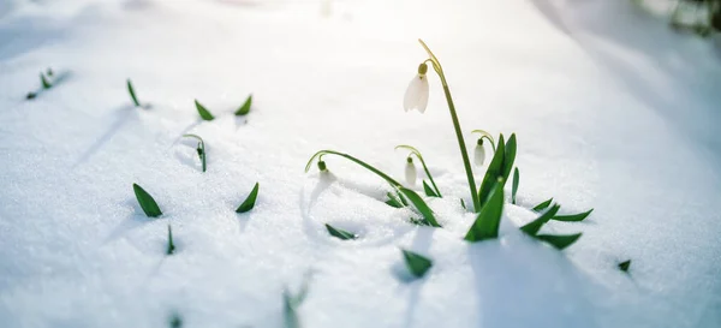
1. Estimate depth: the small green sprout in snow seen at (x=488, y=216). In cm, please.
Around 27.4 cm.
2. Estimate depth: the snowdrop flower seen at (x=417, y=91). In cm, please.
Around 29.6 cm.
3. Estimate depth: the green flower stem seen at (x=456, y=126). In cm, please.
Around 30.8 cm.
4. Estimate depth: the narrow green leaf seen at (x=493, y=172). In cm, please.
Around 31.9 cm.
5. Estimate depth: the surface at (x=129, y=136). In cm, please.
Around 39.1 cm.
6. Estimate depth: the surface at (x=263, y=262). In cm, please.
Around 28.6 cm.
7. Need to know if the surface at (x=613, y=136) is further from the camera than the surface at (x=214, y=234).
Yes.
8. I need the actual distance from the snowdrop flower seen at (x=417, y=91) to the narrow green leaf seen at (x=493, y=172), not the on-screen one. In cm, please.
Around 6.7 cm.
